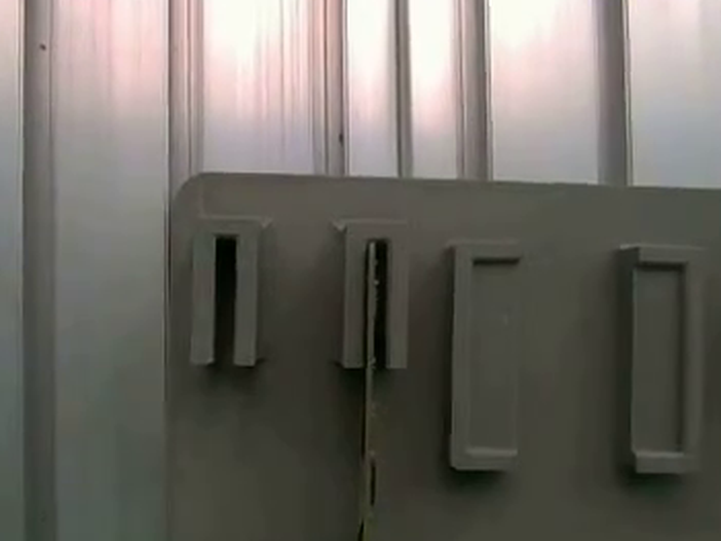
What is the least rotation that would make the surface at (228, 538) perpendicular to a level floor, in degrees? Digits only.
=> 88
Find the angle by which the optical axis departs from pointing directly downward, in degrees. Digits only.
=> 6
